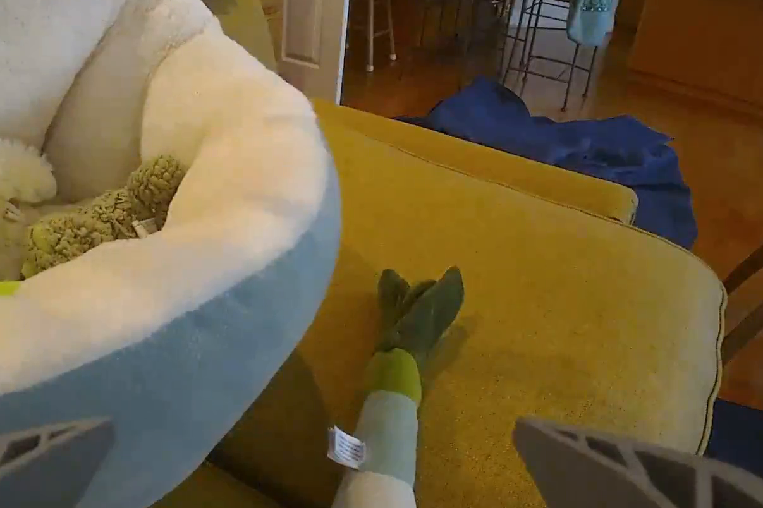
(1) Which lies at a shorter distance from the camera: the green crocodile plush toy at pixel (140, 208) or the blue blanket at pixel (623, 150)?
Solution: the green crocodile plush toy
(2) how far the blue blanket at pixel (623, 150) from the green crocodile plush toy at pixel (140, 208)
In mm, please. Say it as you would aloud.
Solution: two thousand seven hundred eight millimetres
